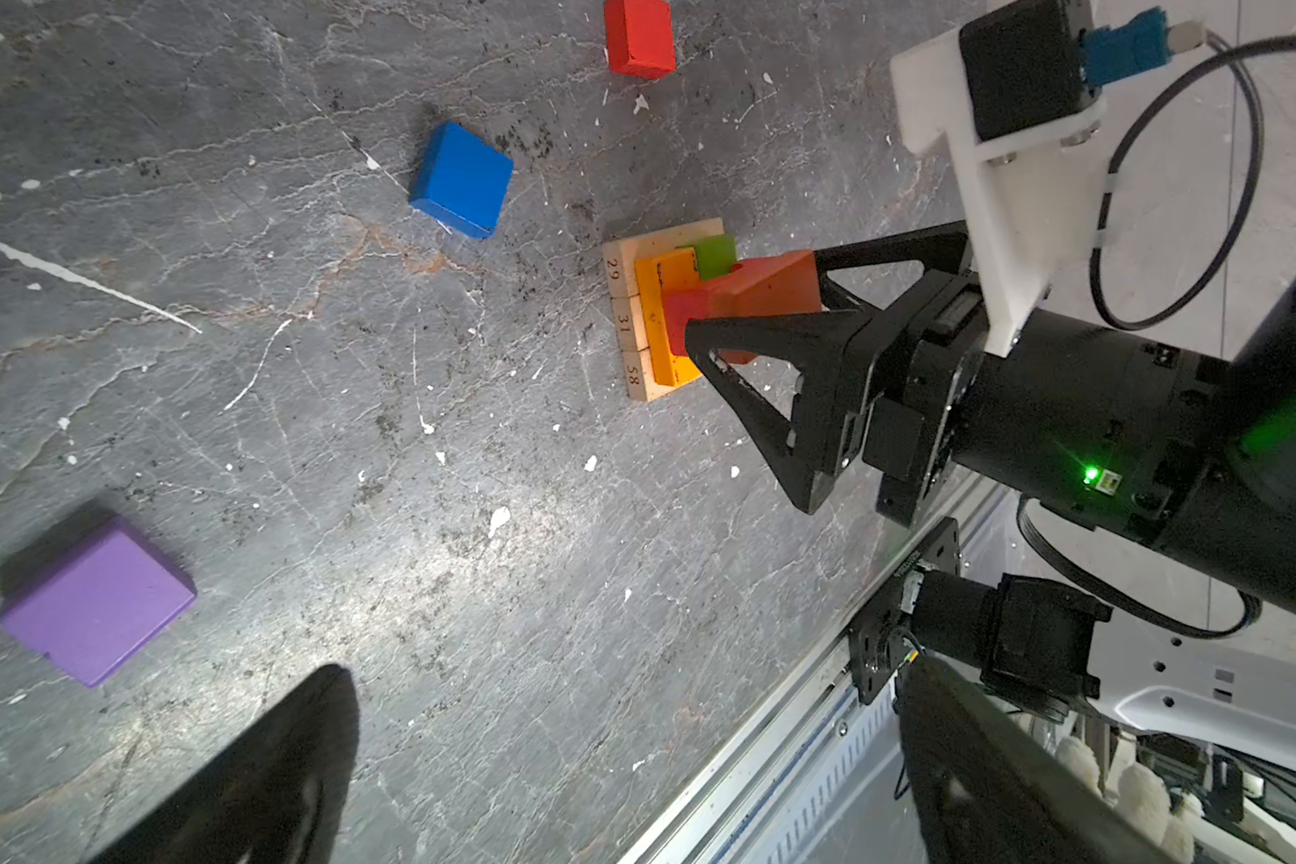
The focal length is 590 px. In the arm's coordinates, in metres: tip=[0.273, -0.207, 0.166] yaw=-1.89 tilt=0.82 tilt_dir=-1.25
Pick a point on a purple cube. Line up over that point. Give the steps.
Purple cube: at (98, 604)
Spot straight below the gripper: (345, 510)
Error right in the image ≈ -0.066 m
Error up in the image ≈ -0.010 m
Image right, in the arm's axes = (cos(yaw), sin(yaw)) = (cos(-1.89), sin(-1.89)) = (-0.314, -0.949)
Image up, in the arm's axes = (-sin(yaw), cos(yaw)) = (0.949, -0.314)
Move = error right × image right + error up × image up = -0.066 × (-0.314, -0.949) + (-0.010) × (0.949, -0.314) = (0.011, 0.066) m
New position = tip + move = (0.273, -0.207) + (0.011, 0.066) = (0.284, -0.141) m
Distance to move = √(0.011² + 0.066²) = 0.067 m
Lined up before moving (within 0.02 m)? 0.067 ≥ 0.02, so no
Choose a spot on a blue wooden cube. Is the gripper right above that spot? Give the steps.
Blue wooden cube: at (466, 169)
Spot straight below the gripper: (345, 510)
Error right in the image ≈ 0.038 m
Error up in the image ≈ 0.117 m
Image right, in the arm's axes = (cos(yaw), sin(yaw)) = (cos(-1.89), sin(-1.89)) = (-0.314, -0.949)
Image up, in the arm's axes = (-sin(yaw), cos(yaw)) = (0.949, -0.314)
Move = error right × image right + error up × image up = 0.038 × (-0.314, -0.949) + 0.117 × (0.949, -0.314) = (0.099, -0.073) m
New position = tip + move = (0.273, -0.207) + (0.099, -0.073) = (0.372, -0.280) m
Distance to move = √(0.099² + (-0.073)²) = 0.123 m
Lined up (within 0.02 m)? 0.123 ≥ 0.02, so no
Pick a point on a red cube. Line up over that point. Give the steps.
Red cube: at (636, 16)
Spot straight below the gripper: (345, 510)
Error right in the image ≈ 0.119 m
Error up in the image ≈ 0.196 m
Image right, in the arm's axes = (cos(yaw), sin(yaw)) = (cos(-1.89), sin(-1.89)) = (-0.314, -0.949)
Image up, in the arm's axes = (-sin(yaw), cos(yaw)) = (0.949, -0.314)
Move = error right × image right + error up × image up = 0.119 × (-0.314, -0.949) + 0.196 × (0.949, -0.314) = (0.149, -0.174) m
New position = tip + move = (0.273, -0.207) + (0.149, -0.174) = (0.422, -0.381) m
Distance to move = √(0.149² + (-0.174)²) = 0.229 m
Lined up before moving (within 0.02 m)? 0.229 ≥ 0.02, so no
